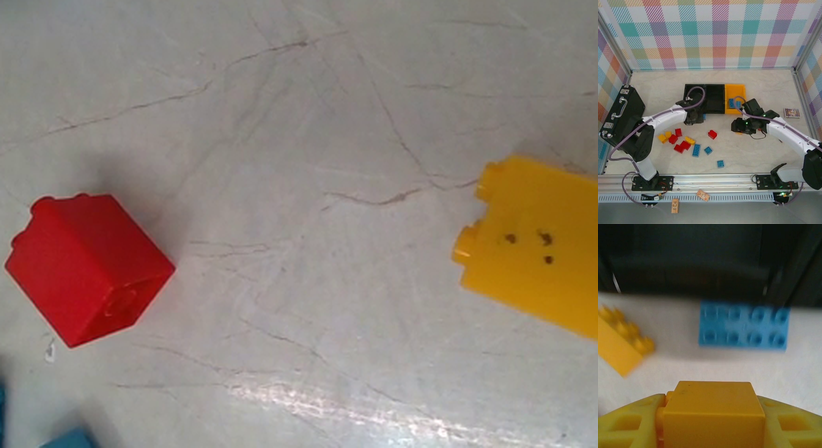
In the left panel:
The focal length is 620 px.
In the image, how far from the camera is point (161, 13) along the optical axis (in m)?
0.208

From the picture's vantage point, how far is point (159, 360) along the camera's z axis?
224 millimetres

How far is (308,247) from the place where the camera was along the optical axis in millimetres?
193

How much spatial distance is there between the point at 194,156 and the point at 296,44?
0.050m

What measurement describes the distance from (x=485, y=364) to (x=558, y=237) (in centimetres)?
5.5

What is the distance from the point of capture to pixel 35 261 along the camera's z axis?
0.202 metres

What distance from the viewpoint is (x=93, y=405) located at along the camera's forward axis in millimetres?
242

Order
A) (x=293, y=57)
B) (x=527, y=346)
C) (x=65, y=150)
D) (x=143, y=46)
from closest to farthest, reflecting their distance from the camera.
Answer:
(x=527, y=346) → (x=293, y=57) → (x=143, y=46) → (x=65, y=150)

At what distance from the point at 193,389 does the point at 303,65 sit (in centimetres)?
11.8

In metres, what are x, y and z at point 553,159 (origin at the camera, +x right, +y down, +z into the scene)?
(0.065, -0.016, 0.160)

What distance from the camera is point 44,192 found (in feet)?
0.787

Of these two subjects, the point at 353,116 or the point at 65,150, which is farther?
the point at 65,150

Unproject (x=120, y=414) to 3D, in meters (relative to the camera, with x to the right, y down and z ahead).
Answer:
(-0.070, 0.075, 0.236)

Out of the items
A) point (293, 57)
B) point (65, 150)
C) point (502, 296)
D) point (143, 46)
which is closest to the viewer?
point (502, 296)

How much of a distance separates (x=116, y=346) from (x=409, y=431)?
0.116 m

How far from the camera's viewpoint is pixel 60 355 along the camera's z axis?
0.247 m

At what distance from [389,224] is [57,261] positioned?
4.16 inches

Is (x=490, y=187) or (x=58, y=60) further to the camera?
(x=58, y=60)

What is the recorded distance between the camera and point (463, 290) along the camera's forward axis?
6.83 inches

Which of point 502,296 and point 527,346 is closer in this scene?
point 502,296

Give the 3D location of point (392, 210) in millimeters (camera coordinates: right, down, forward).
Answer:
(27, -4, 180)

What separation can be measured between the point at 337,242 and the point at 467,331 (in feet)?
0.152

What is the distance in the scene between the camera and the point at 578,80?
0.156 meters
